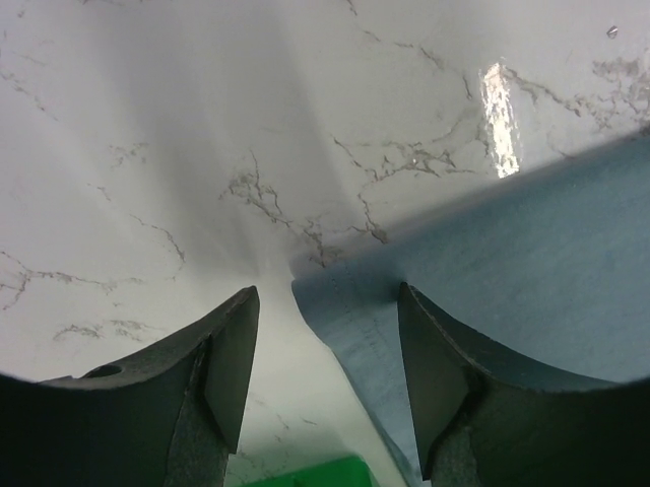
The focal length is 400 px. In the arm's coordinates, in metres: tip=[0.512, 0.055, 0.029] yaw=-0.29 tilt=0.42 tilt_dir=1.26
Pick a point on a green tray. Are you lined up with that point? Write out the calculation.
Green tray: at (346, 472)
Where the gripper would land: (326, 278)
Gap right in the image ≈ 0.009 m
Gap up in the image ≈ -0.121 m
Image right, in the arm's axes = (cos(yaw), sin(yaw)) = (cos(-0.29), sin(-0.29)) = (0.958, -0.286)
Image up, in the arm's axes = (-sin(yaw), cos(yaw)) = (0.286, 0.958)
Move = gap right * image right + gap up * image up = 0.009 * (0.958, -0.286) + (-0.121) * (0.286, 0.958) = (-0.026, -0.118) m
Goal = tip + move = (0.512, 0.055) + (-0.026, -0.118) = (0.486, -0.063) m
Length of the move = sqrt((-0.026)^2 + (-0.118)^2) = 0.121 m
Lined up (within 0.02 m)? 0.121 >= 0.02, so no
